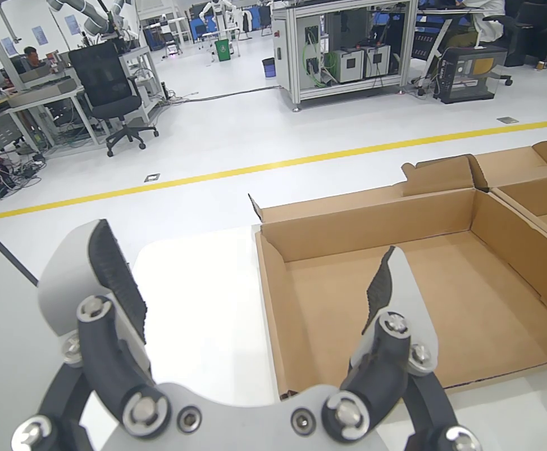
Quick one: the shiny white floor @ <345, 119> or point <284, 445>, which is farther out from the camera? Return JSON.

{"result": "shiny white floor @ <345, 119>"}

Report the depth value at point <532, 142>. Use meters. Return JSON.

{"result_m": 2.09}

Less than 0.036 meters between the lens and point <405, 334>? Return JSON.

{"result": false}

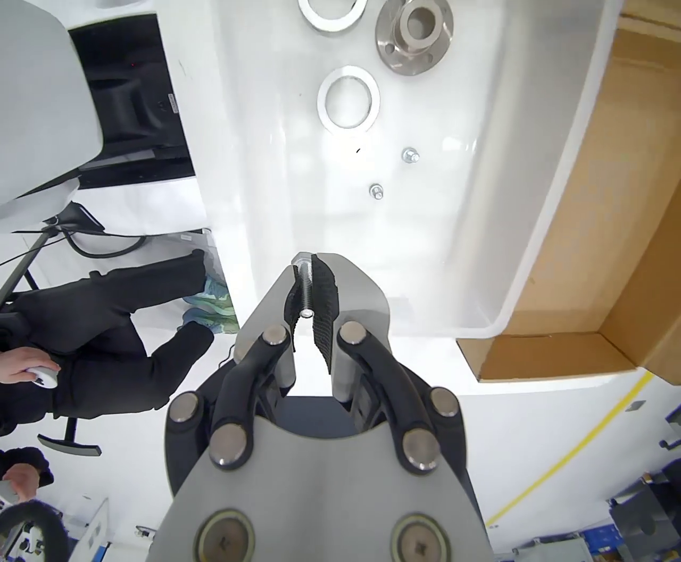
Quick one: the threaded bolt @ <303, 277> or point <95, 199>, which is farther out from the camera? Return JSON.

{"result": "point <95, 199>"}

Report the depth value at point <414, 191>. Use meters. Return JSON.

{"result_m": 0.24}

Less than 0.4 meters between the lens and point <542, 195>? Return JSON.

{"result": true}

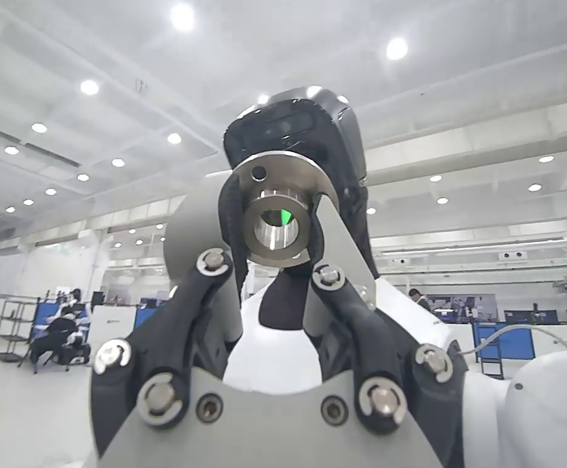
Quick one: the round metal flange @ <273, 229> or point <335, 75>, which is farther out from the camera? Return JSON.

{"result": "point <335, 75>"}

Report the depth value at point <390, 162>. Use meters. Return JSON.

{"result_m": 5.68}

Less than 5.8 meters between the lens and point <34, 424>? Return JSON.

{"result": true}

